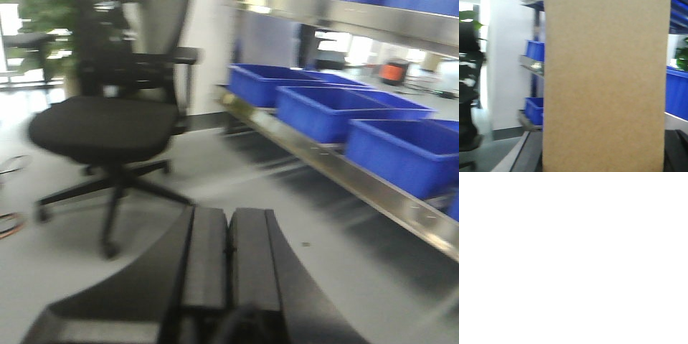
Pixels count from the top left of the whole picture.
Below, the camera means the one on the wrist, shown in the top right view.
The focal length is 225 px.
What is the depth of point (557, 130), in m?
0.08
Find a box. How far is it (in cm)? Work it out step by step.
Position in the image: (606, 96)
Edge pixels: (544, 90), (665, 92)
Span in pixels = √((665 - 544)² + (92 - 90)²) = 121 px
Physical span ≈ 4.6 cm
Depth = focal length × physical span / span in pixels = 225 × 4.6 / 121 = 8.6 cm
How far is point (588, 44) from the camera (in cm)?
8.2
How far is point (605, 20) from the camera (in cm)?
8.2
